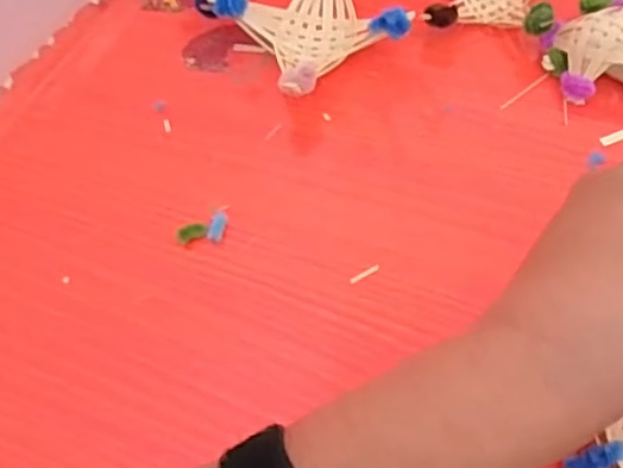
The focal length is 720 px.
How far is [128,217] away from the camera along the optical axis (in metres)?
0.36

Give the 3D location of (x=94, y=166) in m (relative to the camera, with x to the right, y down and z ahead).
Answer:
(-0.110, -0.035, 0.382)

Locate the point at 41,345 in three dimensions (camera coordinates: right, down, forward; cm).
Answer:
(-11.6, 4.8, 32.3)

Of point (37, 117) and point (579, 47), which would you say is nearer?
point (579, 47)

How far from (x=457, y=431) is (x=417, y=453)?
0.040ft

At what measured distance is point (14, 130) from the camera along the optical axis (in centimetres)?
40.2

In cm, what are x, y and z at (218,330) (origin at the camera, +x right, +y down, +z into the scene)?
(-4.0, 4.2, 31.7)

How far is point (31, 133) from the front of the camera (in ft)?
1.31

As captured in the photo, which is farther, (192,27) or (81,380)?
(192,27)

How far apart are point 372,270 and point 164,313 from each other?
94mm

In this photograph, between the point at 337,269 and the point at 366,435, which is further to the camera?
the point at 337,269

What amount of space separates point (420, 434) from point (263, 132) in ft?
0.74

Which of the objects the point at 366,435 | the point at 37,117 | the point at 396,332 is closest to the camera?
the point at 366,435

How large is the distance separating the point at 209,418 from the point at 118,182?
139mm

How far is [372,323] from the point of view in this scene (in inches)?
12.25

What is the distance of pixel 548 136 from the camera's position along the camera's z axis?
1.189 ft

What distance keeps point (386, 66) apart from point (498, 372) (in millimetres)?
244

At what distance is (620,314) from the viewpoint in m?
0.20

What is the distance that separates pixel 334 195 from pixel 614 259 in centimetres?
16.8

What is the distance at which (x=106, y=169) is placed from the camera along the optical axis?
1.247ft

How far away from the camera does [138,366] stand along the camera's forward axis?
1.023 feet

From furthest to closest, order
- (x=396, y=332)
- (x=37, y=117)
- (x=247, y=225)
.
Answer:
(x=37, y=117) > (x=247, y=225) > (x=396, y=332)

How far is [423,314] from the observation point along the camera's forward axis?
310 mm
